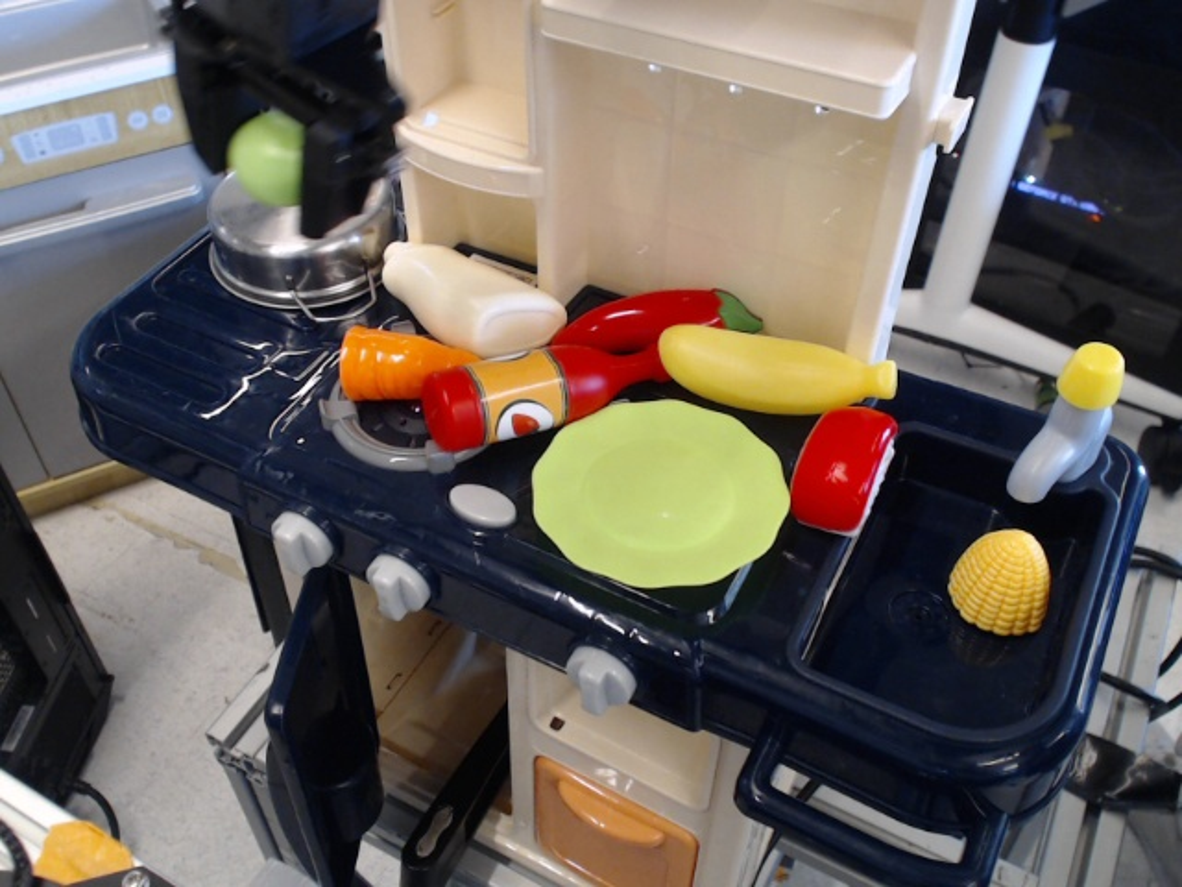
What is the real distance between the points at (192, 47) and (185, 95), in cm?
2.0
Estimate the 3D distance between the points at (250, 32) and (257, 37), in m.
0.003
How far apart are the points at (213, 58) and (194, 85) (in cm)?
1.2
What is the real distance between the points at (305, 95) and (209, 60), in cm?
3.4
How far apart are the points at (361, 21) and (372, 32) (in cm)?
0.5
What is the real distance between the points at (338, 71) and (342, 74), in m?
0.002
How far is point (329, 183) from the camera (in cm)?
37.6
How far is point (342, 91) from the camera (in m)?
0.355
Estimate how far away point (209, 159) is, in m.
0.408
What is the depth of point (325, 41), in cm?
36.4
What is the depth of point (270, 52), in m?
0.358
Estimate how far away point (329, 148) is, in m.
0.365
